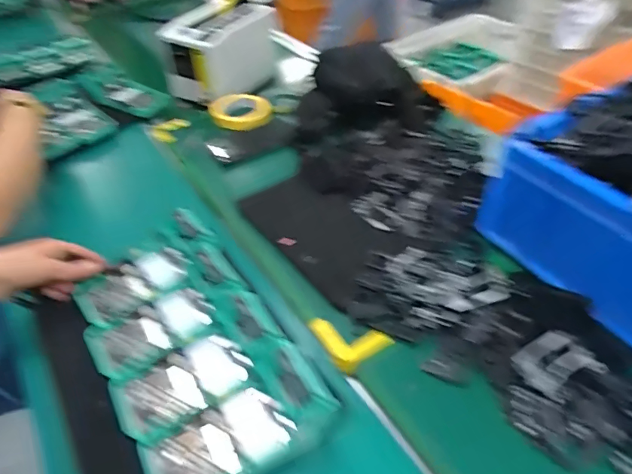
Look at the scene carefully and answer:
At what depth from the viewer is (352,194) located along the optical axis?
0.663m

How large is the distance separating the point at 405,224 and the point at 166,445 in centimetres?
39.7

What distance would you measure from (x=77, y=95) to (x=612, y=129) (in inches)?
35.41

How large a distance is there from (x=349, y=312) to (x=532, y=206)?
0.872ft

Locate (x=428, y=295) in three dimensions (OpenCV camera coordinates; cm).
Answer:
(13.3, 6.9, 52.6)

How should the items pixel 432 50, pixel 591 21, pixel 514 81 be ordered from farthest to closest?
pixel 432 50 > pixel 514 81 > pixel 591 21

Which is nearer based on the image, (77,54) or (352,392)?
(352,392)

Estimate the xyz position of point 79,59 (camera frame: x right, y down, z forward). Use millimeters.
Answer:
(-549, -411, 994)

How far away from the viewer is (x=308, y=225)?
0.624 meters

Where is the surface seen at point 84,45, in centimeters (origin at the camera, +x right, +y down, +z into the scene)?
(-53.4, -44.2, 98.8)

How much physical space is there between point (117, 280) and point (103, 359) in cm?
11.8

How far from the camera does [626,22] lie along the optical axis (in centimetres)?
126.8

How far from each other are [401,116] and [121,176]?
544mm

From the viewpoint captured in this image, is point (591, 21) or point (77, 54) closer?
point (77, 54)

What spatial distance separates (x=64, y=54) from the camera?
39.03 inches

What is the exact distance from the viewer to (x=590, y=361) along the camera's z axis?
0.449 metres

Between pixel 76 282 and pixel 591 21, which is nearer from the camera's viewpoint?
pixel 76 282

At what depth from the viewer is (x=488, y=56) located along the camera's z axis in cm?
219.5

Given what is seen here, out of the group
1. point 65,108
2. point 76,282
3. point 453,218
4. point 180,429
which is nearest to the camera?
point 180,429

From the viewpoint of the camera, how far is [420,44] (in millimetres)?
2154

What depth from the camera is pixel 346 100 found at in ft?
2.550

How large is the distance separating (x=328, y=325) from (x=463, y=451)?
18.7cm

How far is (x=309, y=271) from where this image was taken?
0.578 meters
